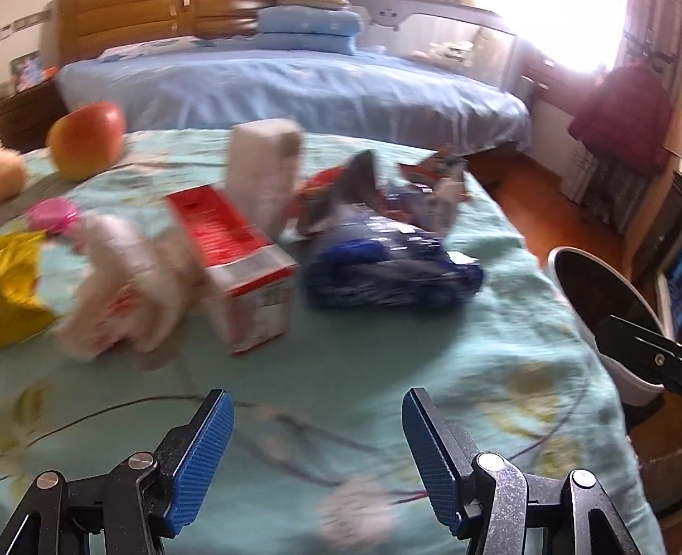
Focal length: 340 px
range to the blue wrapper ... 16.5 cm.
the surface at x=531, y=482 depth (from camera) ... 6.7 cm.
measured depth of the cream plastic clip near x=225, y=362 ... Not found.
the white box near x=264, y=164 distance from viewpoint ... 17.9 cm.
